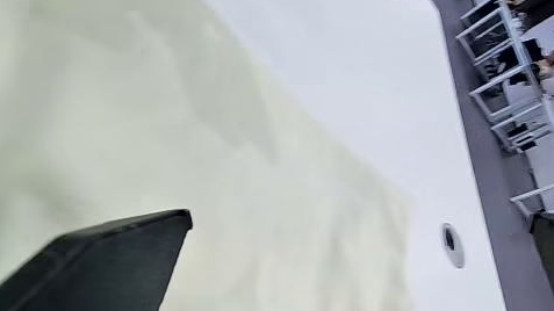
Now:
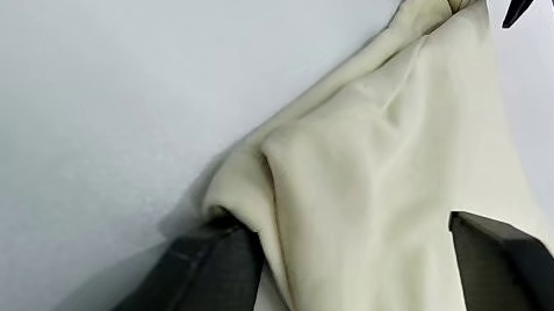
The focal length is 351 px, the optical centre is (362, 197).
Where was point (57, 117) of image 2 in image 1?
out of view
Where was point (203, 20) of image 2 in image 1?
out of view
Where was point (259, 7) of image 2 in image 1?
out of view
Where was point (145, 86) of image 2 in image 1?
out of view
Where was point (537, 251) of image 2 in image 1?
on the gripper
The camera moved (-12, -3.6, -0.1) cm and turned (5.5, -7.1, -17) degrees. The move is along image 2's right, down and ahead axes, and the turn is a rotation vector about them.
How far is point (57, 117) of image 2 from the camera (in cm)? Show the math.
Match in image 1: out of view, so can't triangulate
Depth ≈ 6.7 cm
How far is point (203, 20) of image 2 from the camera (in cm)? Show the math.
Match in image 1: out of view, so can't triangulate
Depth ≈ 9.4 cm
